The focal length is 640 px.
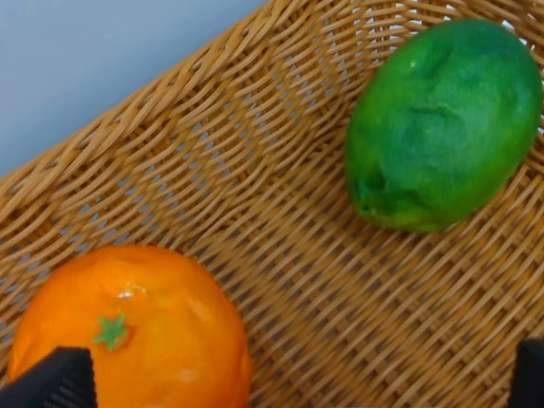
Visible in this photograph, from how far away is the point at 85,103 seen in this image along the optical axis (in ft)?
0.945

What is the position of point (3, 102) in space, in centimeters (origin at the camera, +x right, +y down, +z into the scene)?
(-10.7, -4.1, 26.0)

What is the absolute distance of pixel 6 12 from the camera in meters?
0.237

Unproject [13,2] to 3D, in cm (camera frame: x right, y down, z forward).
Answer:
(-9.4, -7.3, 23.6)

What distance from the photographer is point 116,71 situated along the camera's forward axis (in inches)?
11.35

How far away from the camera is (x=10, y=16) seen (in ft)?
0.785

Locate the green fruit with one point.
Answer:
(446, 125)

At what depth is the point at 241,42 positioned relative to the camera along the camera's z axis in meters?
0.259

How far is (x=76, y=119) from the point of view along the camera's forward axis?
0.291 metres

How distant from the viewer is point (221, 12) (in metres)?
0.304

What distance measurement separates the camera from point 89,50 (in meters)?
0.272
